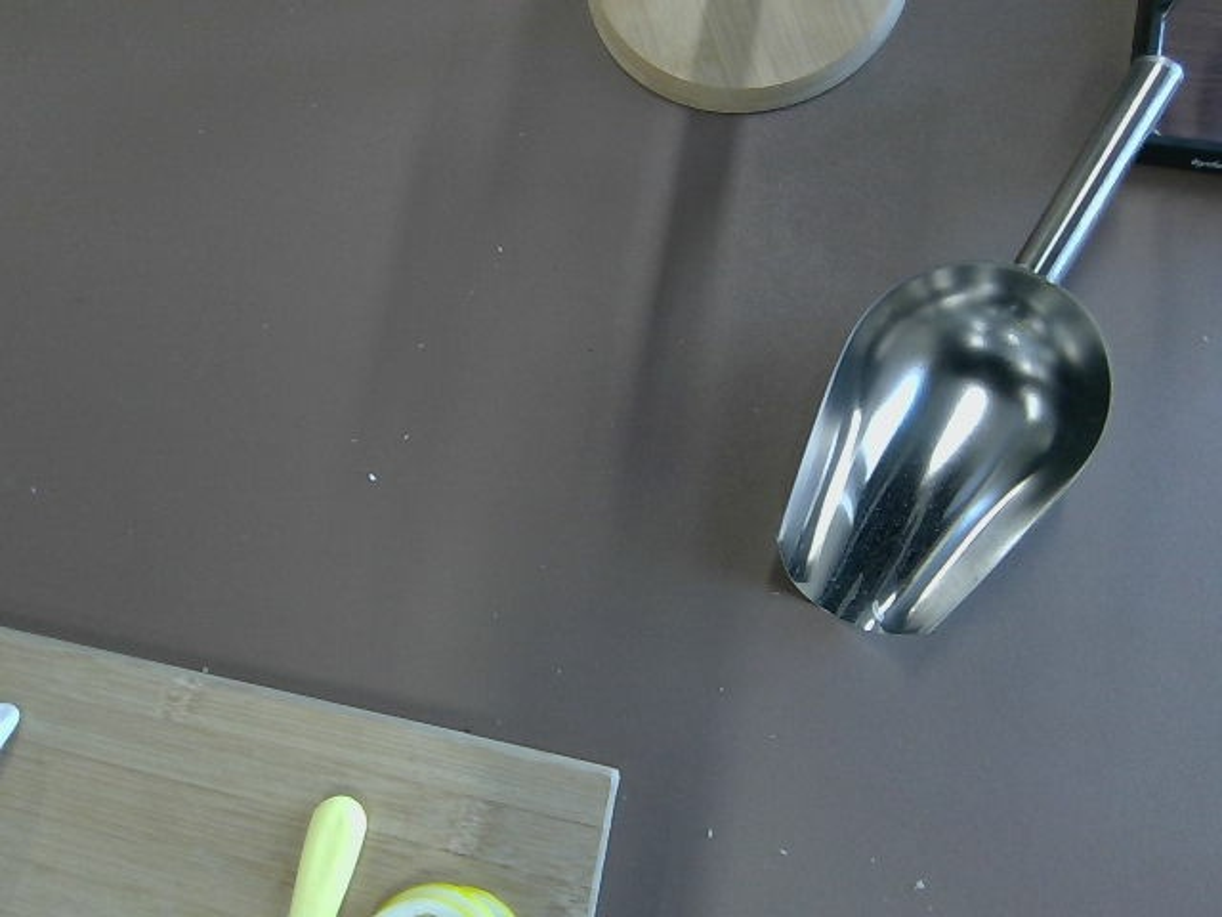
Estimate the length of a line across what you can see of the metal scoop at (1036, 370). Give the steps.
Physical size ~ 8.4 cm
Endpoints: (929, 273), (1101, 430)
Size in pixels = sqrt((1101 - 929)**2 + (430 - 273)**2) = 233 px
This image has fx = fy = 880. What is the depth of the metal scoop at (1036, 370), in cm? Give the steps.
Distance from the camera = focal length * physical size / size in pixels = 880 * 8.4 / 233 = 31.7 cm
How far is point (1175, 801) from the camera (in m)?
0.332
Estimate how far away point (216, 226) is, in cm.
42.8
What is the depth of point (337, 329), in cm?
41.0
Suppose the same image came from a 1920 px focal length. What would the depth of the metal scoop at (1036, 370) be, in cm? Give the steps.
Distance from the camera = focal length * physical size / size in pixels = 1920 * 8.4 / 233 = 69.2 cm
